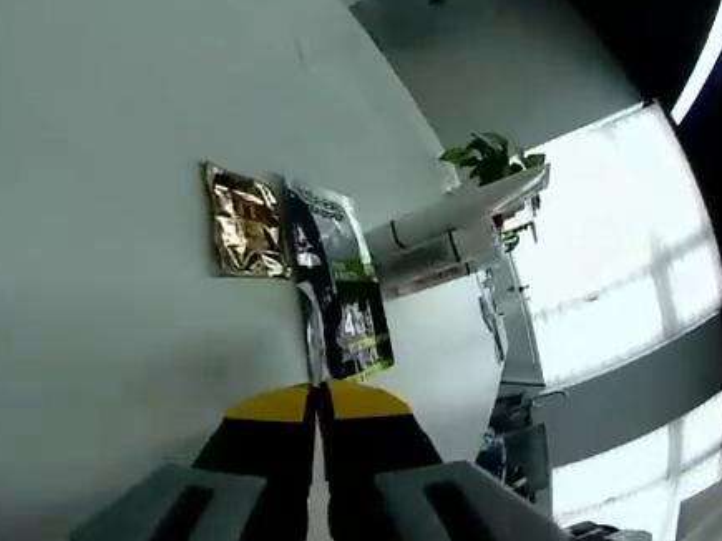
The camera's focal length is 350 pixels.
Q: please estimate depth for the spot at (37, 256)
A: 8.2 centimeters.
